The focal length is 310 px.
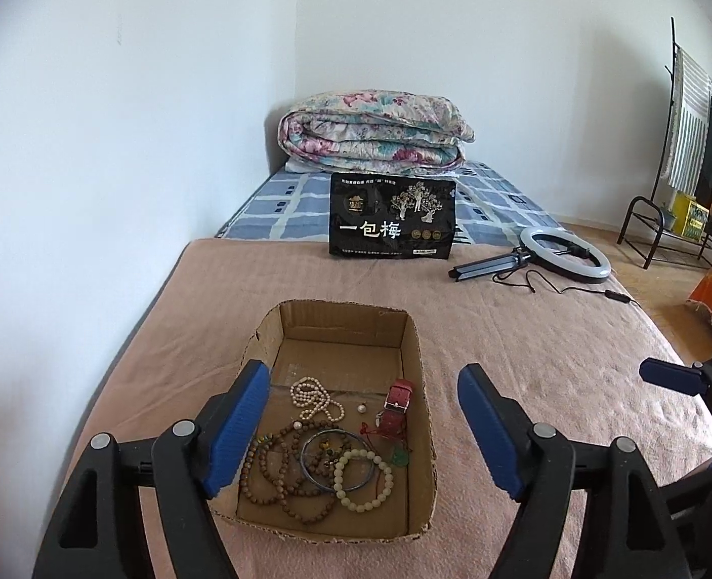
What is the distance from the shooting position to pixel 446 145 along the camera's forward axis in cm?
107.3

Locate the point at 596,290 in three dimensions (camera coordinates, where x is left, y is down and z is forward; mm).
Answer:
(-510, 5, 520)

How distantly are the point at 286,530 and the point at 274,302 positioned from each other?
1.078ft

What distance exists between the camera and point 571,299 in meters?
0.494

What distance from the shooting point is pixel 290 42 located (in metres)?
1.109

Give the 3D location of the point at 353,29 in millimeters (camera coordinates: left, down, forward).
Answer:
(18, -1281, 1149)

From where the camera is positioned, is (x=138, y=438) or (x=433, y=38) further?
(x=433, y=38)

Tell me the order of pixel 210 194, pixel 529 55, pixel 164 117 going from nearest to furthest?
1. pixel 164 117
2. pixel 210 194
3. pixel 529 55

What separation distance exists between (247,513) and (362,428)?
0.146 meters

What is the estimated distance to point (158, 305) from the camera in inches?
17.42

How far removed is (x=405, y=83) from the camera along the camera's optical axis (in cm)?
131.9

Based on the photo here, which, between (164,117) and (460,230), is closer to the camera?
(164,117)

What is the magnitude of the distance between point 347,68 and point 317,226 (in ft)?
3.638

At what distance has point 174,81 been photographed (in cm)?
42.0

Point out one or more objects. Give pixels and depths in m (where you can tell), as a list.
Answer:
- shallow cardboard box [412, 330]: 0.348 m
- small green pendant [400, 455]: 0.271 m
- clothes rack [699, 142]
- pale green bead bracelet [363, 478]
- folded floral quilt [374, 127]: 1.047 m
- red-strap watch [396, 409]: 0.264 m

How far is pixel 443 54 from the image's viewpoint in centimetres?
121.4

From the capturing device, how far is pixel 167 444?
2.66 inches

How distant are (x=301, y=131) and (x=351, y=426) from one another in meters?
1.061
